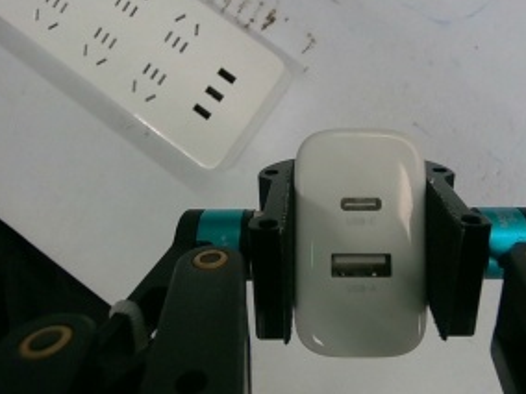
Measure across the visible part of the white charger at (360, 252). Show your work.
Physical span ~ 5.4 cm
Opposite edges: (360, 130), (360, 356)
Apparent span = 356 - 130 = 226 px
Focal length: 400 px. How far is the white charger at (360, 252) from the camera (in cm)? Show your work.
Depth = focal length * physical span / apparent span = 400 * 5.4 / 226 = 9.6 cm
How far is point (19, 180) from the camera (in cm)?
30.1
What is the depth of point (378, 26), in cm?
27.5
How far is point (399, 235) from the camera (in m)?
0.095
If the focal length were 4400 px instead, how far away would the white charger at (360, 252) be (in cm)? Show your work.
Depth = focal length * physical span / apparent span = 4400 * 5.4 / 226 = 105.1 cm
